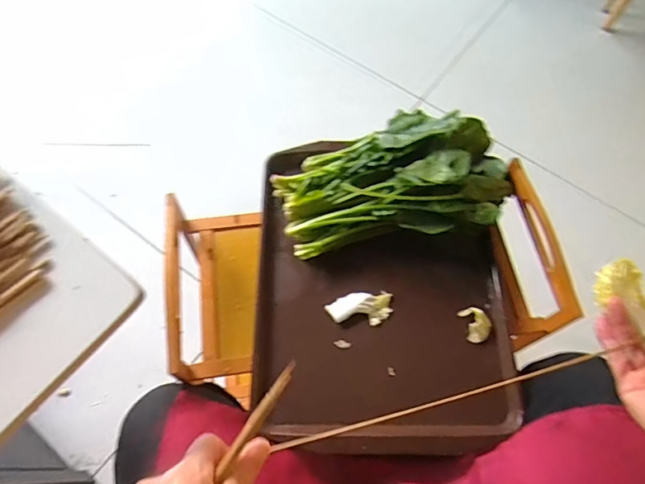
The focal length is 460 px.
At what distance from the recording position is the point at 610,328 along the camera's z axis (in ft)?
1.453

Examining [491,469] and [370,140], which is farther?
[370,140]

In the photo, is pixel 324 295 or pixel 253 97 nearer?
pixel 324 295

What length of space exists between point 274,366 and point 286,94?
104.2 cm

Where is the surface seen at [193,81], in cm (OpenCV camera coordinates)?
(-40.4, -50.4, 145.7)

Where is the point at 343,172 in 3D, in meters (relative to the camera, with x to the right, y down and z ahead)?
(0.028, -0.096, 0.640)

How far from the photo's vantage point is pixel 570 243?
1.376 m

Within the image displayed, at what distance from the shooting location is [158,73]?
1451 mm

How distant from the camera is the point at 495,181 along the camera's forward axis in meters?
0.626

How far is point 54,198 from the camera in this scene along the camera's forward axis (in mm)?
1109

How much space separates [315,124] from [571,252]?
86.1 cm

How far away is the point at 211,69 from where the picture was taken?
1489 millimetres

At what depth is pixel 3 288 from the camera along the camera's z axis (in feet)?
0.917

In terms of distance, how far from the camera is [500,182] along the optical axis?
0.625 metres

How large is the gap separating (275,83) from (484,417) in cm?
118.6

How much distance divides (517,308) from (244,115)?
1.062 m

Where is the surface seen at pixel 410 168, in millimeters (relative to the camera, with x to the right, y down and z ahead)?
(118, -97, 619)

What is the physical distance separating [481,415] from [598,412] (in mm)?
119

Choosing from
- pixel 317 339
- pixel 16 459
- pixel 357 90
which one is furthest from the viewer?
pixel 357 90

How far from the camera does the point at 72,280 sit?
0.289 metres

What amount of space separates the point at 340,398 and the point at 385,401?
54mm

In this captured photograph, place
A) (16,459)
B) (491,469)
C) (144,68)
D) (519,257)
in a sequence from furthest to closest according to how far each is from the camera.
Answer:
(144,68), (16,459), (519,257), (491,469)
